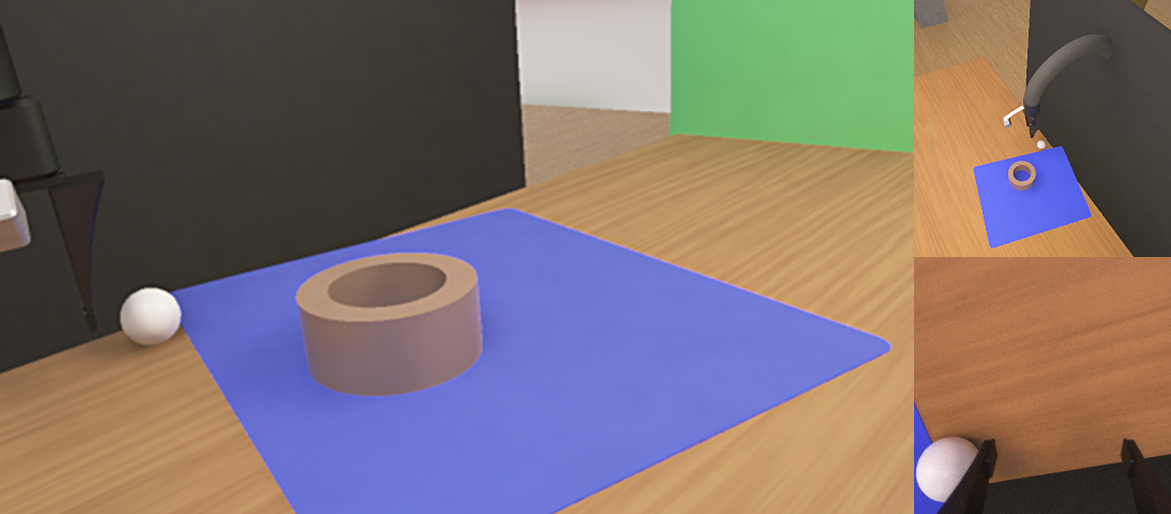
which is deeper the point at [973, 292] or the ball located at [944, 466] -> The ball located at [944, 466]
Would you say the point at [1068, 511] is behind the point at [982, 264], depth-wise, from the camera's view? True or false? -> True
I'm trying to figure out if the point at [1137, 297] or the point at [1051, 448] is closer to the camera. Which? -> The point at [1137, 297]
How far is the point at [950, 313] located from the ball located at [944, 466]? -> Around 0.086m
